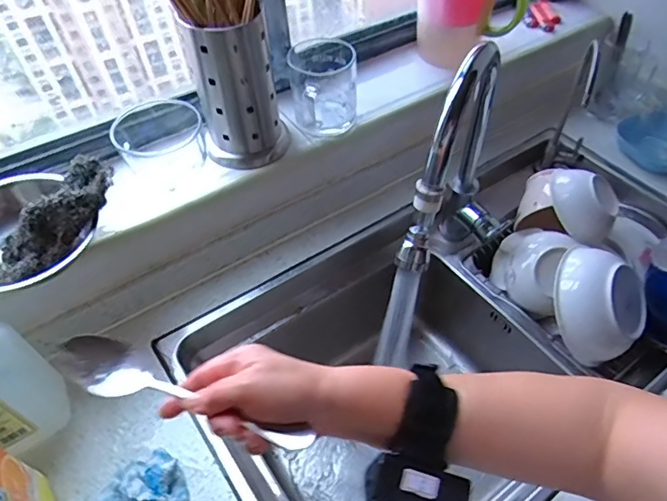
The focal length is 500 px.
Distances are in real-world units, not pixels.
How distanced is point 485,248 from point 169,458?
0.55 metres

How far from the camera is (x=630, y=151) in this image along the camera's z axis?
82.4cm

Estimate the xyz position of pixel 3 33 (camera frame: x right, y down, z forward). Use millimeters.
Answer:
(-464, -305, 762)

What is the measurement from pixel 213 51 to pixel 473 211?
0.42m

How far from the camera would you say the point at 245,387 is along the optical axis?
0.34 metres

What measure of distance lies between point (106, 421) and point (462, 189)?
55.6 centimetres

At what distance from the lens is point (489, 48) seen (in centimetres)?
53.4

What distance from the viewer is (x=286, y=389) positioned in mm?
337

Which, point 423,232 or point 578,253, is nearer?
point 423,232

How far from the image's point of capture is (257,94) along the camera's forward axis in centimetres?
65.7

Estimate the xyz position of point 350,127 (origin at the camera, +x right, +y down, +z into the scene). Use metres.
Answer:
(0.026, -0.181, 0.752)

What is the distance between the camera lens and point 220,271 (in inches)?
29.16

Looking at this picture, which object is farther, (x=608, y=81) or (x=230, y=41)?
(x=608, y=81)

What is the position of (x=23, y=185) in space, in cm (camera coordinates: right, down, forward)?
(-35.1, -7.2, 60.4)

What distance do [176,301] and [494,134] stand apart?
0.74 metres

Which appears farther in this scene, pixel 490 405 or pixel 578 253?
pixel 578 253

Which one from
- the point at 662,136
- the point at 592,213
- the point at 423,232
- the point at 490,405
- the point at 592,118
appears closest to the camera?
the point at 490,405

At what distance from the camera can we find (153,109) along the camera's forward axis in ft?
2.12

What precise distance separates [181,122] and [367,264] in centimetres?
35.5

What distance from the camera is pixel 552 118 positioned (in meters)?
0.97

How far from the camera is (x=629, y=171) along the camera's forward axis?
0.82 metres

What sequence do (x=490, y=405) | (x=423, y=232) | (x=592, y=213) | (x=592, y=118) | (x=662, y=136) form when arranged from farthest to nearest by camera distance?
(x=592, y=118), (x=662, y=136), (x=592, y=213), (x=423, y=232), (x=490, y=405)

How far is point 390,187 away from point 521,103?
0.39 meters
